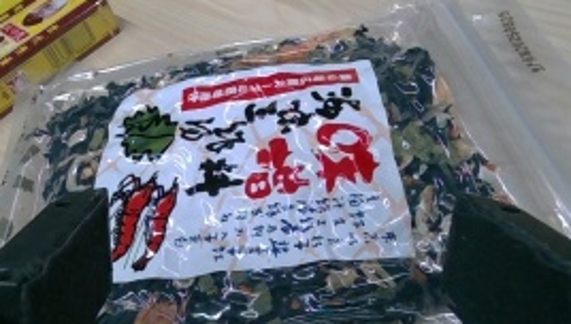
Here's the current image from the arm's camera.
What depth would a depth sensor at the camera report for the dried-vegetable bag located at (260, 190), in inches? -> Approximately 6.6 in.
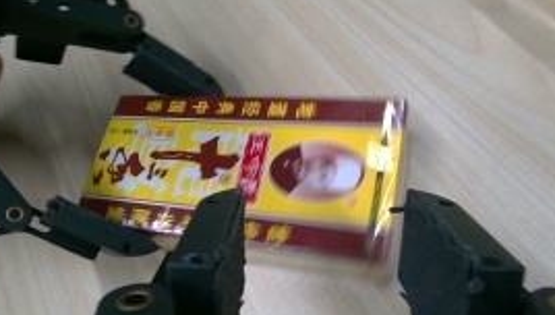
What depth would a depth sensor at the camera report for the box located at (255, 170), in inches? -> Approximately 6.3 in.
